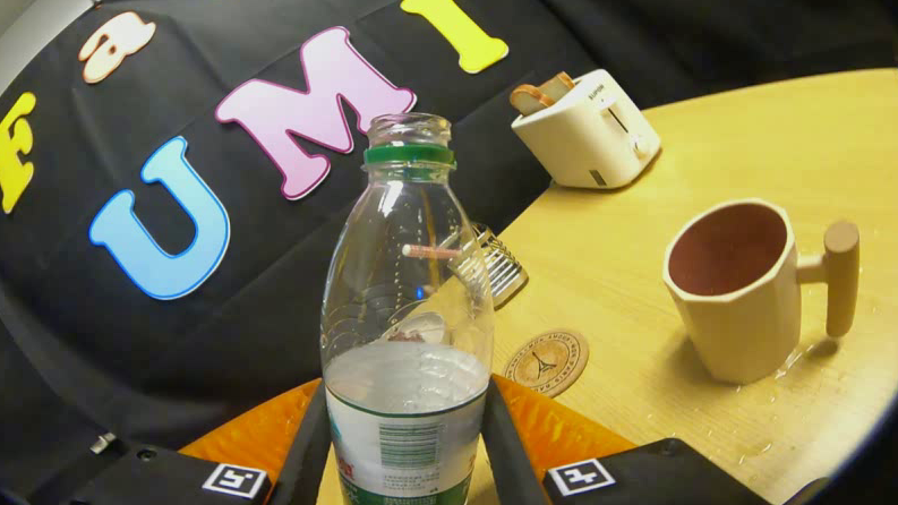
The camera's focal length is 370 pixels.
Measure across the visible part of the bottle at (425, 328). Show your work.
True size ~ 5.6 cm
Edges: (321, 328), (492, 328)
Size in pixels = 492 - 321 = 171 px
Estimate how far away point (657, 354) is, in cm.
23.6
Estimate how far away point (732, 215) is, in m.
0.17
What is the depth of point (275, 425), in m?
0.10
